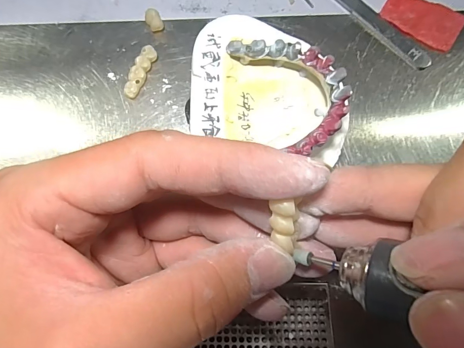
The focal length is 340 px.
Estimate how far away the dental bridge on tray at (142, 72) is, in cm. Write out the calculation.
Endpoints: (152, 46), (126, 97)
Real size ≈ 3.3 cm
Size in the image = √((152 − 126)² + (97 − 46)²) = 57 px
Distance = focal length × real size ÷ size in the image = 340 × 3.3 ÷ 57 = 19.7 cm
